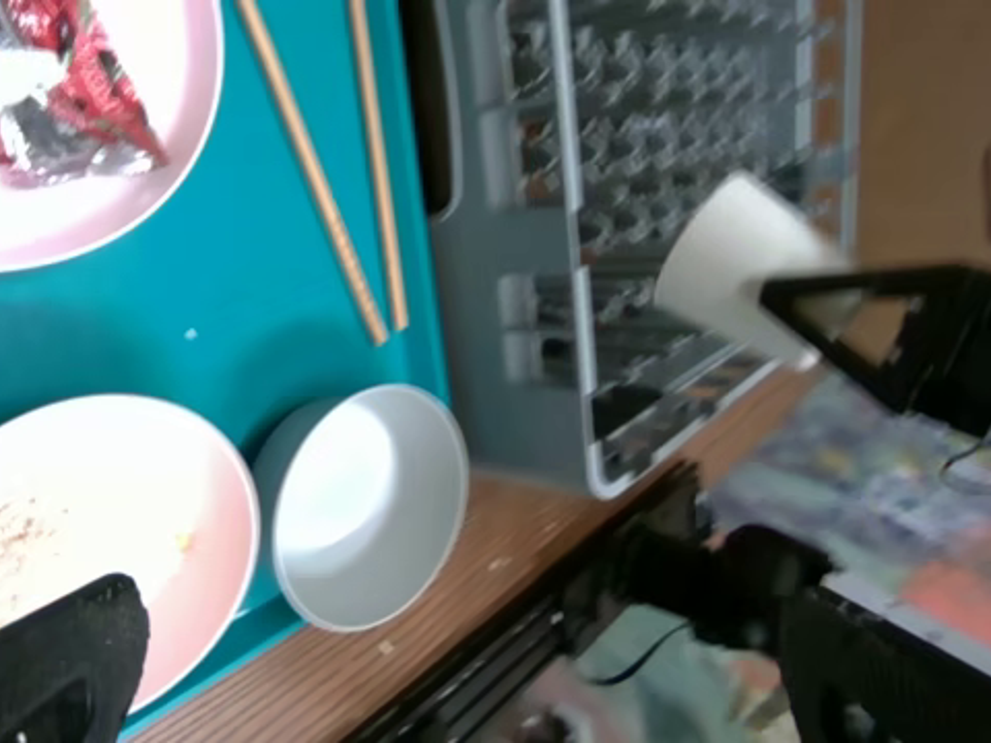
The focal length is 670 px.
(1) If I tell the robot to shift its gripper leftward in the camera frame, will that help it reach the wooden chopstick located at column 261, row 34? Answer in JSON.
Solution: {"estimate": "yes"}
(2) Of the two upright gridlines in a rule-of-thirds overlay, which one, left or right, is more distant from the wooden chopstick located at column 261, row 34? Answer in JSON.
Solution: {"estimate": "right"}
